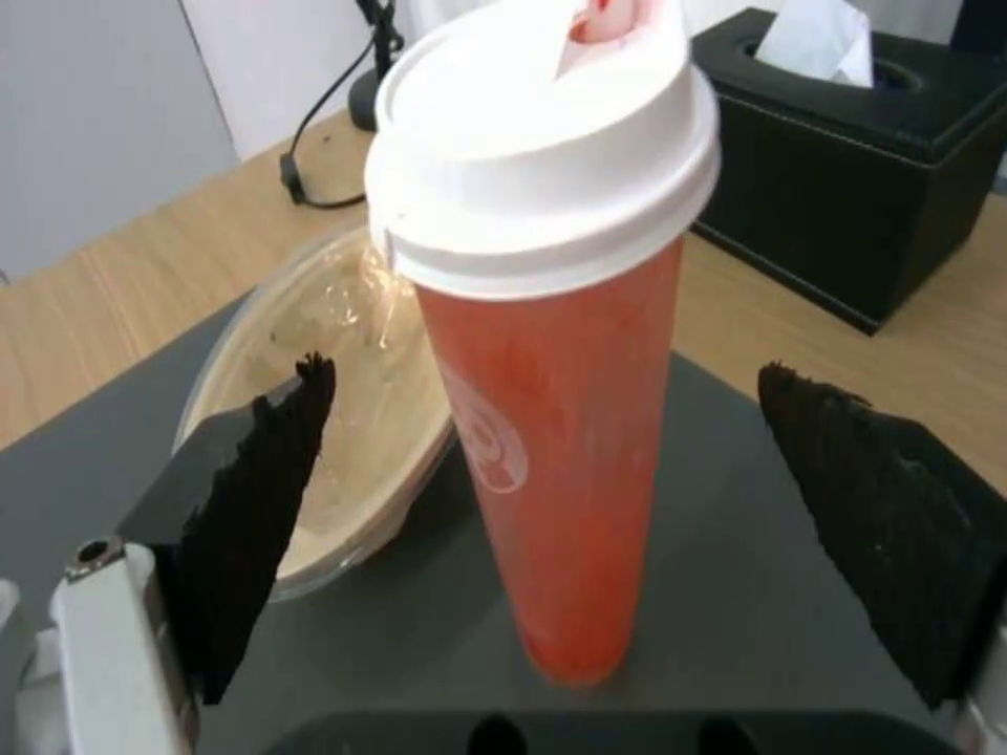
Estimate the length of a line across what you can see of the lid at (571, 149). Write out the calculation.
Actual size: about 8.1 cm
Edge pixels: (371, 149), (718, 149)
Size in the image = 718 - 371 = 347 px
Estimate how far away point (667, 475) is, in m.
0.283
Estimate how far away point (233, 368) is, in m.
0.282
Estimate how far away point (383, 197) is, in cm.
11.7
